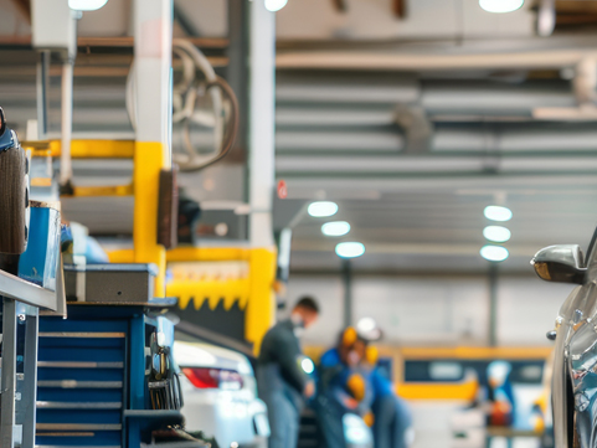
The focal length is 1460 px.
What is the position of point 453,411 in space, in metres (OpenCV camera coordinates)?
(2.52, 3.06, 23.67)

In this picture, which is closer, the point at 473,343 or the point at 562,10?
the point at 562,10

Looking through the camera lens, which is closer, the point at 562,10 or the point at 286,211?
the point at 286,211

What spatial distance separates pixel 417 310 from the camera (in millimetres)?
34224

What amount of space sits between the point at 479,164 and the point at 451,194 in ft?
5.38

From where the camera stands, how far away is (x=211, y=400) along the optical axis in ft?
28.0

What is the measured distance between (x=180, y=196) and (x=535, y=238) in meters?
15.7

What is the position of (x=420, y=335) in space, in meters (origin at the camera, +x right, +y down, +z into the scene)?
(2.82, 2.60, 34.03)

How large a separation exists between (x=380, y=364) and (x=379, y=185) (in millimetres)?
6234

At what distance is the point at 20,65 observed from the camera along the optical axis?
21.5 meters

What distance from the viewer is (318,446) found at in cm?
1454

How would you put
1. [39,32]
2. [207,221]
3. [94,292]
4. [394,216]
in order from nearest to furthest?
1. [94,292]
2. [39,32]
3. [207,221]
4. [394,216]

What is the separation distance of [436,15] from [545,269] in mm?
15402

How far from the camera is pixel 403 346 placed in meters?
25.6

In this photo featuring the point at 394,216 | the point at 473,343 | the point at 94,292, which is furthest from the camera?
the point at 473,343

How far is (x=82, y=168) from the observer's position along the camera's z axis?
899 inches

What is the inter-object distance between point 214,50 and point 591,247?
16.5 metres

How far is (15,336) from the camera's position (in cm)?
476

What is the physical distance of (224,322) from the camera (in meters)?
14.1

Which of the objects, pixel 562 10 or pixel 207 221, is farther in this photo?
pixel 562 10

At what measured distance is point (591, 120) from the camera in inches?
816

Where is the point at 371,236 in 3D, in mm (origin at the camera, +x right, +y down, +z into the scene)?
(1484, 249, 29746)

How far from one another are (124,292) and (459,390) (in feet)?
59.5
